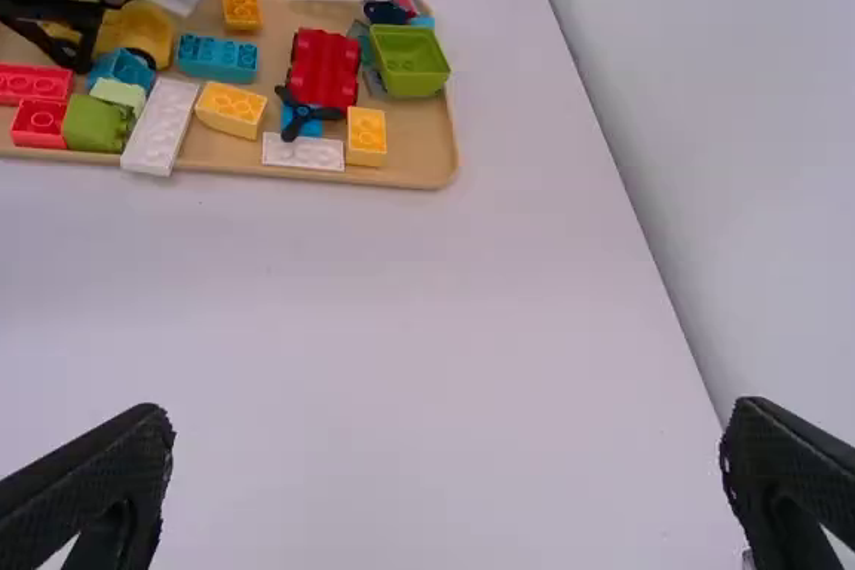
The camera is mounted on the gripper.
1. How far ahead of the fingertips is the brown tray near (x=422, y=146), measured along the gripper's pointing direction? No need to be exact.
Approximately 44 cm.
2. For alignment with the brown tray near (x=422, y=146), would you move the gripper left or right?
Left, no doubt.
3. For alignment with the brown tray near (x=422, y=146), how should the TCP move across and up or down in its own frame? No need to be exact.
The gripper should go 3 cm to the left and 10 cm down.
